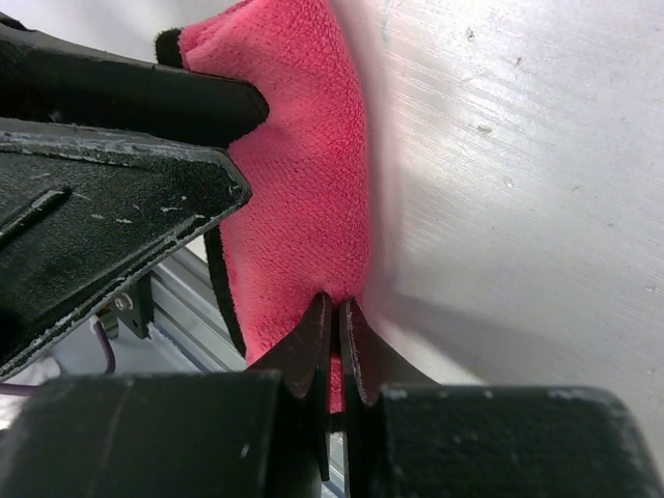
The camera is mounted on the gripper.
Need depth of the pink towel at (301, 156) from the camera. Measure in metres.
0.128
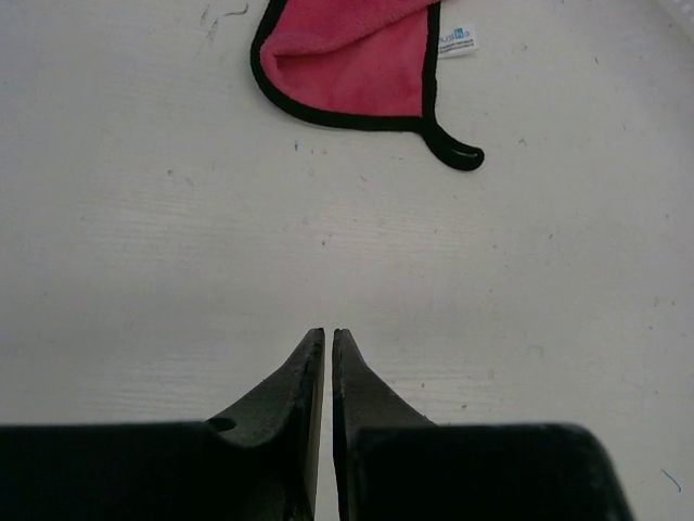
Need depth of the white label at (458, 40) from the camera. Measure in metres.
0.286
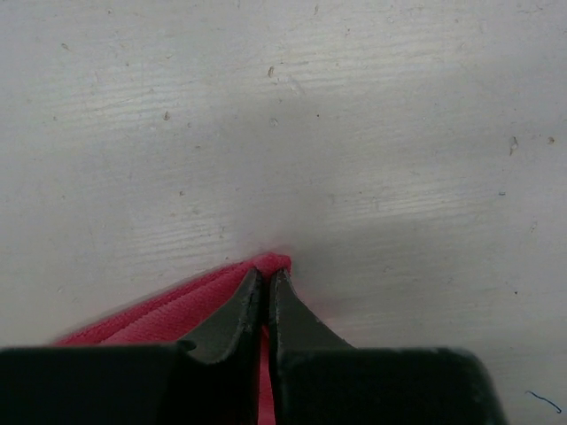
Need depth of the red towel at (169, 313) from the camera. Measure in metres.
0.153
